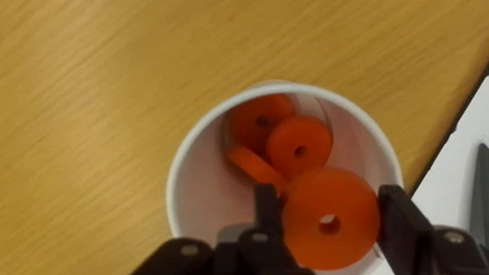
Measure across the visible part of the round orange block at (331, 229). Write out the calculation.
Real span ≈ 3.6 cm
Opposite edges: (324, 167), (337, 269)
Span in the image = √((337 - 324)² + (269 - 167)²) = 103 px
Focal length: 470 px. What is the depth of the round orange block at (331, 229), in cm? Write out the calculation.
Distance from the camera = focal length · real span / span in the image = 470 · 3.6 / 103 = 16.4 cm
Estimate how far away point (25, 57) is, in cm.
26.9
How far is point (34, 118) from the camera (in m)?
0.279
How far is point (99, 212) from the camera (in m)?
0.296
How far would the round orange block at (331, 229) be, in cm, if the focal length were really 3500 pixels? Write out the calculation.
Distance from the camera = focal length · real span / span in the image = 3500 · 3.6 / 103 = 122.3 cm
